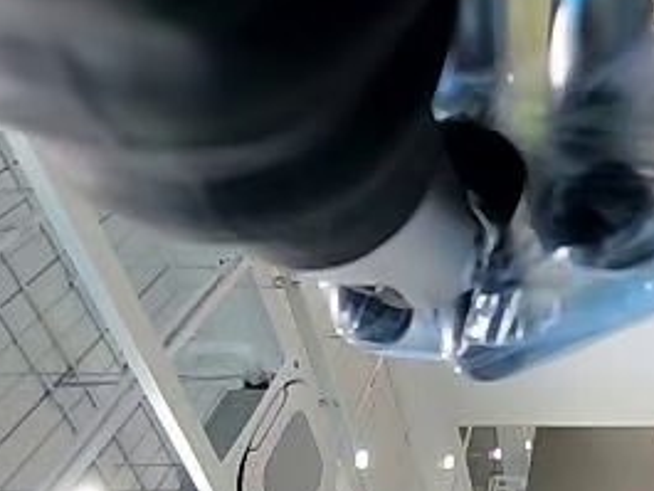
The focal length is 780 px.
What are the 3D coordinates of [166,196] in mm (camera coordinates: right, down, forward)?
(-14, -4, 71)

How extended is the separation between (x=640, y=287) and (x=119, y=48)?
2.86 inches

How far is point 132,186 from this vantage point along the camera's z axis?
7.2 centimetres

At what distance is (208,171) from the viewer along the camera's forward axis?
0.068 metres

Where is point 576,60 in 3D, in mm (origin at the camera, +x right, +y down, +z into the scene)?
(33, -25, 101)

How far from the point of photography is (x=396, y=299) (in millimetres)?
112

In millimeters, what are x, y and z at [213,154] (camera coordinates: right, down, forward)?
(-9, -7, 66)

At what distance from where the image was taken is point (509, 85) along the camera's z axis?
4.38 inches

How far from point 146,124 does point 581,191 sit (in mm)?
60

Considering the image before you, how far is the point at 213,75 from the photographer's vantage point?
0.060m

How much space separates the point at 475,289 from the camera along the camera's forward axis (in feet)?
0.365

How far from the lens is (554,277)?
105 millimetres

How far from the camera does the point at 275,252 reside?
83 mm

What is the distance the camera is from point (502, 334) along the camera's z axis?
0.374 ft
